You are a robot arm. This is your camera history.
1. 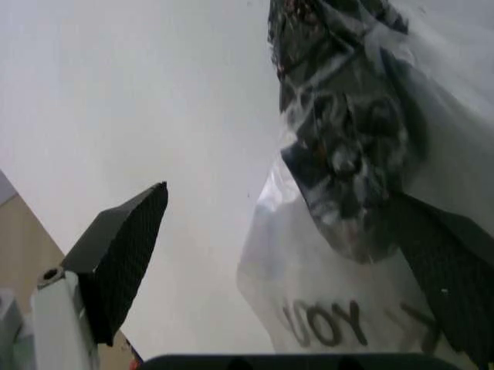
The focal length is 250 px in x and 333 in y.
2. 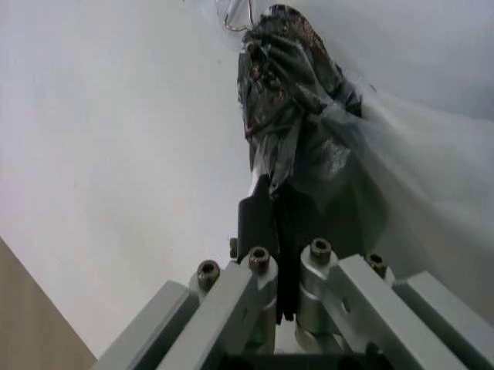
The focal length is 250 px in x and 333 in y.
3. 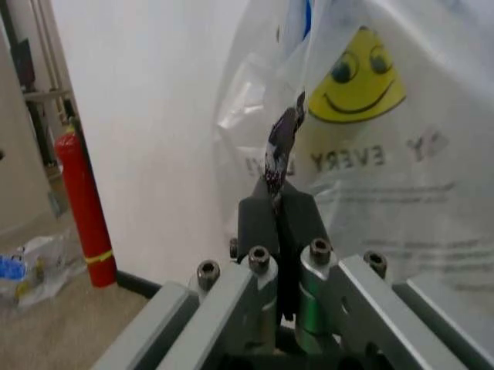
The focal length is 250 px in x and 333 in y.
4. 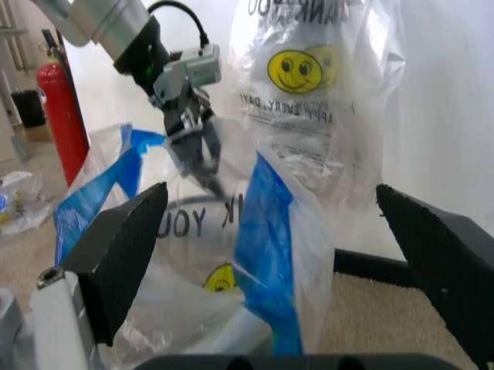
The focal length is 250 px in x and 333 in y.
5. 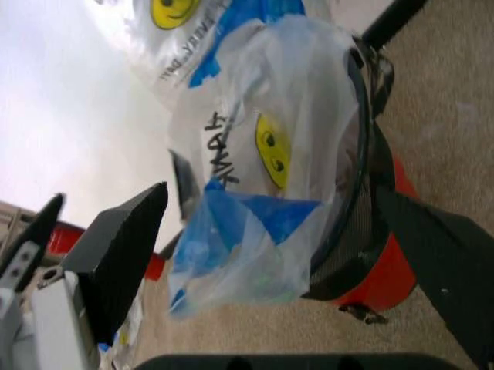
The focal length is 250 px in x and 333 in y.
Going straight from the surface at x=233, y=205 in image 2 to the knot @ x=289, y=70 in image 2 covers 5 inches.
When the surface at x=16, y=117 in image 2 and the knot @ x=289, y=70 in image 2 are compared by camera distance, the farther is the surface at x=16, y=117 in image 2.
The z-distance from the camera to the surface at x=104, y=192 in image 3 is 32 inches.
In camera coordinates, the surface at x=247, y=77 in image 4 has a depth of 21 inches.
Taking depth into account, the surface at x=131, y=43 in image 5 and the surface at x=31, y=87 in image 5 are 11 inches apart.
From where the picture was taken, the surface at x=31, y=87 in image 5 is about 20 inches away.
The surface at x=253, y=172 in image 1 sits 9 inches from the camera.
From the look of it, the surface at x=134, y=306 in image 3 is 31 inches from the camera.
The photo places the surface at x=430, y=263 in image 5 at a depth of 4 inches.
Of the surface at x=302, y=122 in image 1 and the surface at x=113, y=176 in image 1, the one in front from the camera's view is the surface at x=302, y=122 in image 1.
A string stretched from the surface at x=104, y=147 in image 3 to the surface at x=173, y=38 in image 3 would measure 15 inches.
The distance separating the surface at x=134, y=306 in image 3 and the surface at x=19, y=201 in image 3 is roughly 57 inches.
